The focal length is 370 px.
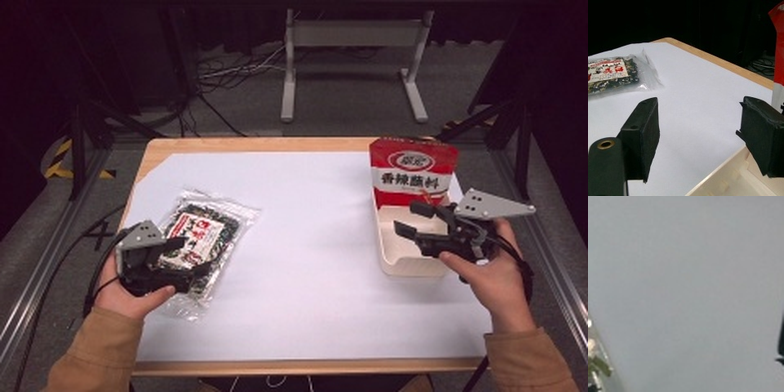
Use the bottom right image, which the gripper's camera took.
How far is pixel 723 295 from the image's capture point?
0.847 feet

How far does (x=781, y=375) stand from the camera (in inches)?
9.16

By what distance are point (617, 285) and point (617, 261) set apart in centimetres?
2.1

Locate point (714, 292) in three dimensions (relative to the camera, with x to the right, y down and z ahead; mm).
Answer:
(18, -1, 258)

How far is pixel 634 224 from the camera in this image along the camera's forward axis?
27.7 cm

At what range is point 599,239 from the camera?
0.26m

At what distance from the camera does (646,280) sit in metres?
0.25

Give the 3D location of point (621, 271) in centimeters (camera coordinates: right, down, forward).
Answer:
(-4.4, -1.5, 24.6)

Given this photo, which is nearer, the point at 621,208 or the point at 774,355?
the point at 774,355

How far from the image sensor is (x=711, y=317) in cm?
24.4

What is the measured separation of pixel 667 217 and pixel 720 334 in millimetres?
106

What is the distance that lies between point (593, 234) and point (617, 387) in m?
0.12

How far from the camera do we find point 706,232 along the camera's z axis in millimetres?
292

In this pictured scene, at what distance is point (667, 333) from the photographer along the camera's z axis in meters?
0.23

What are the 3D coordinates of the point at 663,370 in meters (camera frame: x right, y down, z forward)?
(-0.013, 0.044, 0.211)

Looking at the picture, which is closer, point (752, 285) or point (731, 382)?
point (731, 382)

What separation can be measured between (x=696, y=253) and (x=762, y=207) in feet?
0.29

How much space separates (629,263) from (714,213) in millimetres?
93

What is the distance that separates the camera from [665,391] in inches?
8.02

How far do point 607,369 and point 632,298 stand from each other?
5.9 centimetres

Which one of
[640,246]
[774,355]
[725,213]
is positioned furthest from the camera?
[725,213]

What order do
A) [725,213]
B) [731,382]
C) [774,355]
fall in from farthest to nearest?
1. [725,213]
2. [774,355]
3. [731,382]
